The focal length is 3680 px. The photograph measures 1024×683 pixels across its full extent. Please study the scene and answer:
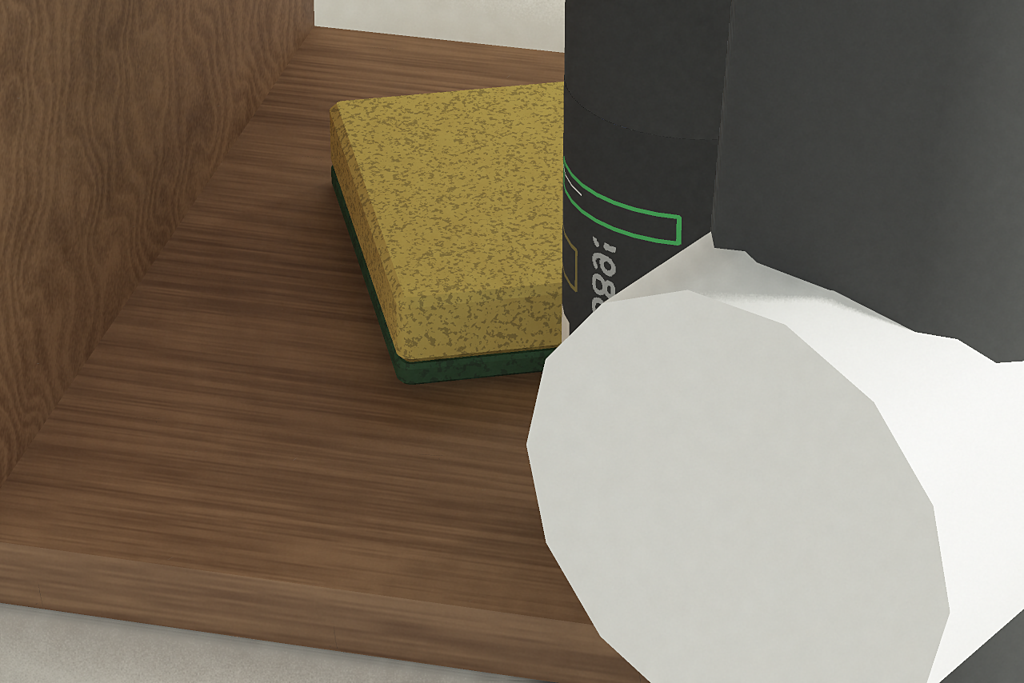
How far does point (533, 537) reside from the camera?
0.85m

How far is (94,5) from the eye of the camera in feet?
2.94

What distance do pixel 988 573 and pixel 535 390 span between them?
282 mm

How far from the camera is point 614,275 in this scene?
799mm

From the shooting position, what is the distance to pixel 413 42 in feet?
3.55

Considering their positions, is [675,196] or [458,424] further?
[458,424]

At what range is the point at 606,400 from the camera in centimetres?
66.2

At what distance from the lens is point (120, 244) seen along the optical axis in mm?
937

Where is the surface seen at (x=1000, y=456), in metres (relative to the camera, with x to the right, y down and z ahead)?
(0.085, 0.020, 0.639)

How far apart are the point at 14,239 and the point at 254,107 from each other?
19.0cm

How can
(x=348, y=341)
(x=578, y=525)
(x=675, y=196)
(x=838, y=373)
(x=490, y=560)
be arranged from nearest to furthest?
(x=838, y=373)
(x=578, y=525)
(x=675, y=196)
(x=490, y=560)
(x=348, y=341)

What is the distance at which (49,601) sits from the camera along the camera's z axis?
2.809 ft

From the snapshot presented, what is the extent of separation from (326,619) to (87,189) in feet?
0.45

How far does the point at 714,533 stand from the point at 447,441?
237 millimetres

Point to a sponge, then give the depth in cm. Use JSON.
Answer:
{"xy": [457, 225], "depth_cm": 93.3}

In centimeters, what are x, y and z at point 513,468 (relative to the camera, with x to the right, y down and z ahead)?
(0.0, 3.0, 87.9)

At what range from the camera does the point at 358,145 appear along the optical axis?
38.22 inches

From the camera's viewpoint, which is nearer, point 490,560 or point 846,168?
point 846,168
